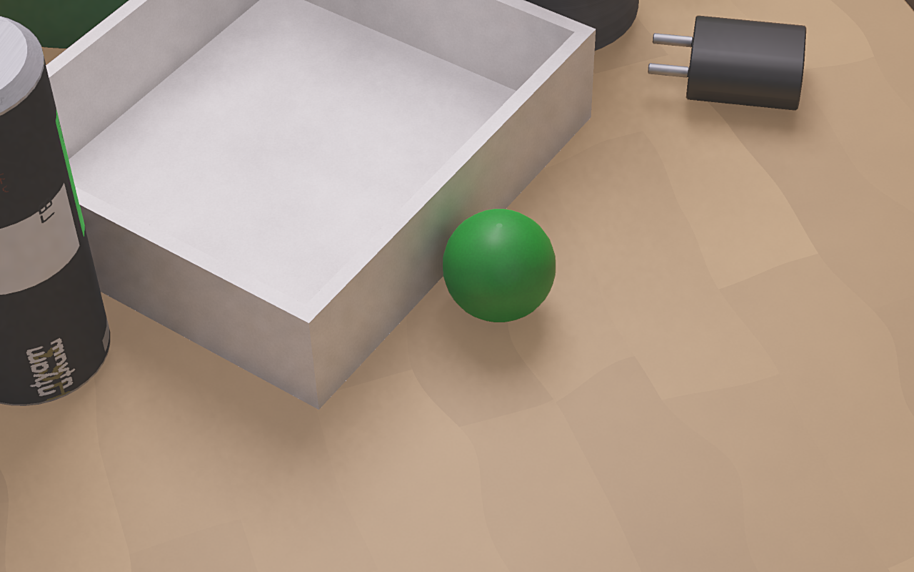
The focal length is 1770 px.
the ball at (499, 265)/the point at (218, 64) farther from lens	the point at (218, 64)
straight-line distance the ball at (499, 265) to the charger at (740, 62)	15.4 cm
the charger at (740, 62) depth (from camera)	68.9 cm
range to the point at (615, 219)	66.3 cm
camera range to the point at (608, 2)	70.6 cm
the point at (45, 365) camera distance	58.8 cm
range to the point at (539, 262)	60.5 cm
